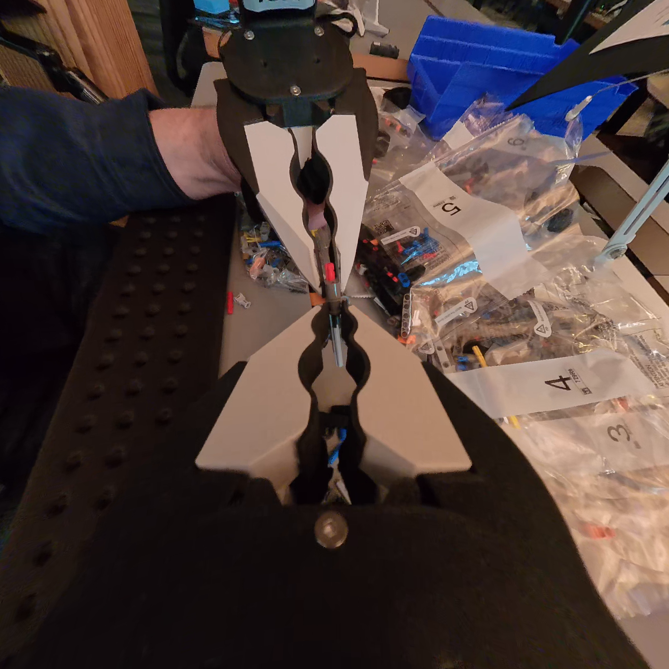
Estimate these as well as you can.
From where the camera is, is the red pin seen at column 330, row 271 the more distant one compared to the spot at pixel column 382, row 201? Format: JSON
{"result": false}

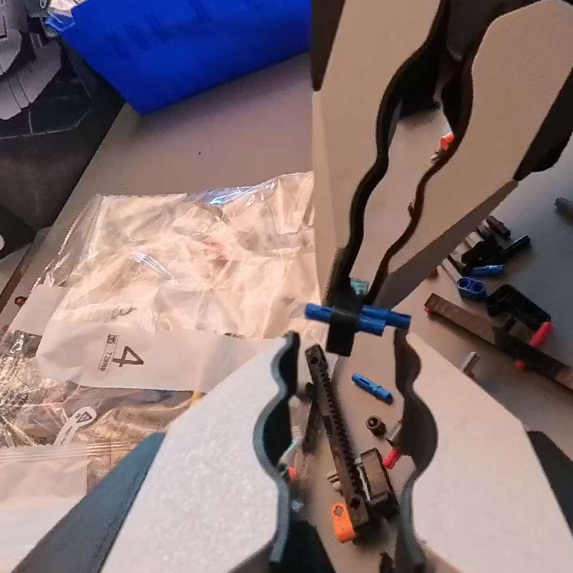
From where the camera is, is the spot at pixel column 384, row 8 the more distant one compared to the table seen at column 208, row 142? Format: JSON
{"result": false}

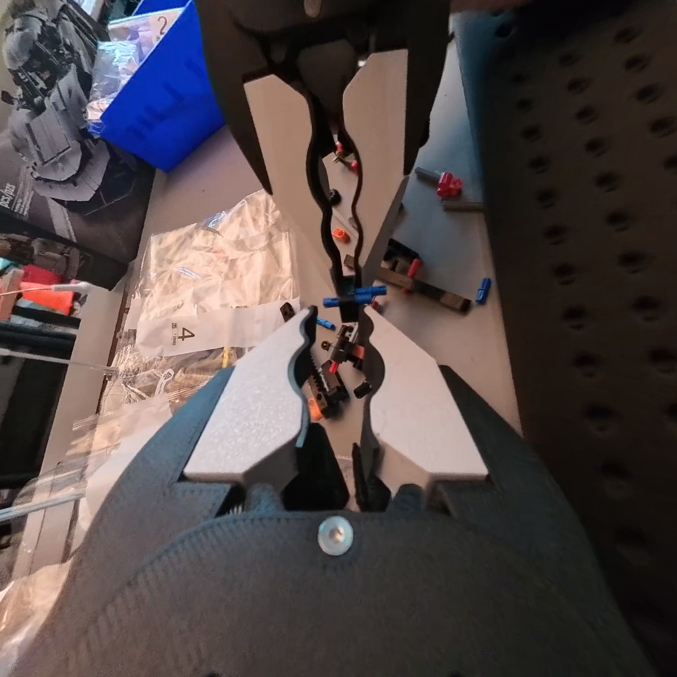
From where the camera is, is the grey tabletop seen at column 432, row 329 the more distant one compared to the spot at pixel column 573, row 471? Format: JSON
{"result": true}

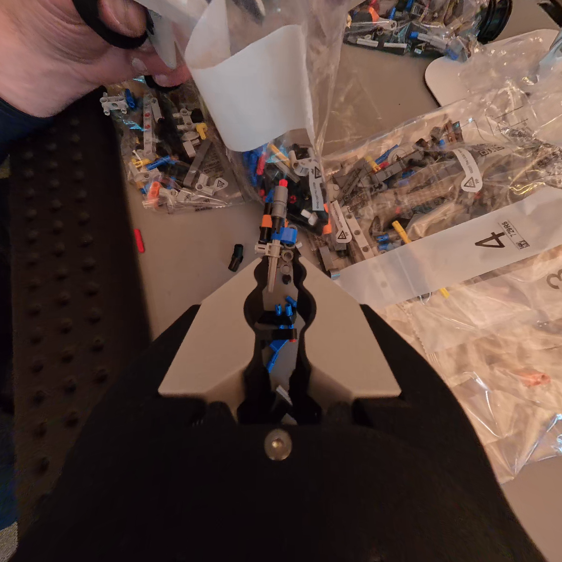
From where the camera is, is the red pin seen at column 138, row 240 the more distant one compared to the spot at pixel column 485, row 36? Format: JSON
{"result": false}

